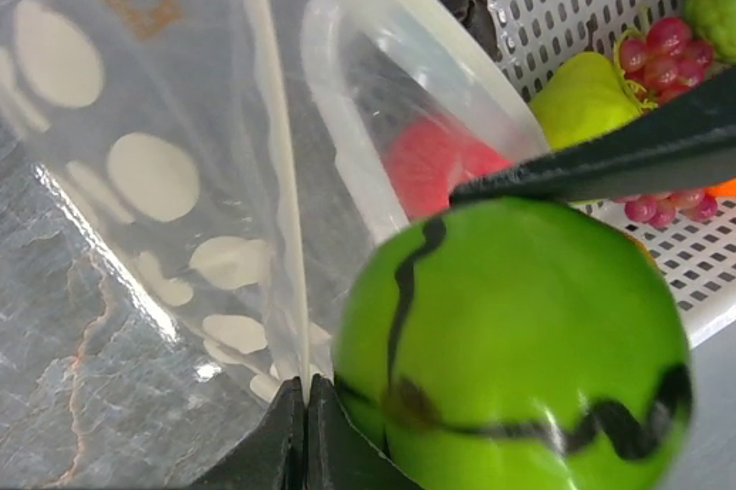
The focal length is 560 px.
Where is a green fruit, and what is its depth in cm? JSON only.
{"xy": [512, 354], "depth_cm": 10.5}
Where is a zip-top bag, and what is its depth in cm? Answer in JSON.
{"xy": [121, 176], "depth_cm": 30.0}
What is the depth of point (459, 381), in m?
0.108
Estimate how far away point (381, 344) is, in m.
0.122
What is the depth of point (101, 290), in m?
0.318
